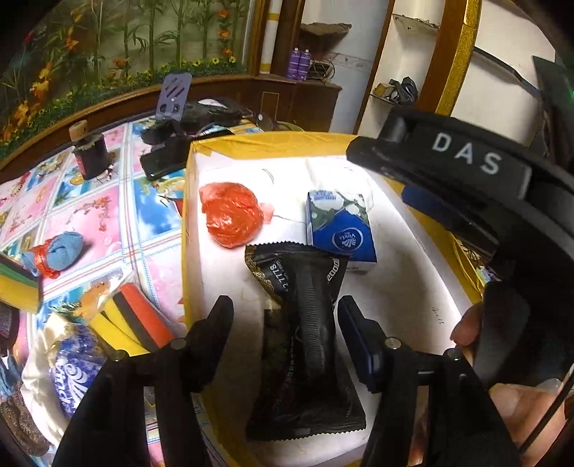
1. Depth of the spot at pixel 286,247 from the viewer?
Roughly 15 centimeters from the viewpoint.
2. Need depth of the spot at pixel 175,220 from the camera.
Depth: 21 centimeters.
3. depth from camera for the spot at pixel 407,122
The spot at pixel 407,122 sits about 6 centimeters away.
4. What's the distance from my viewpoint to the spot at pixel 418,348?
It's about 14 centimeters away.
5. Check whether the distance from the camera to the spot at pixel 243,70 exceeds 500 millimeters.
yes
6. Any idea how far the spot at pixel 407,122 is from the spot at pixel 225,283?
Close to 16 centimeters.
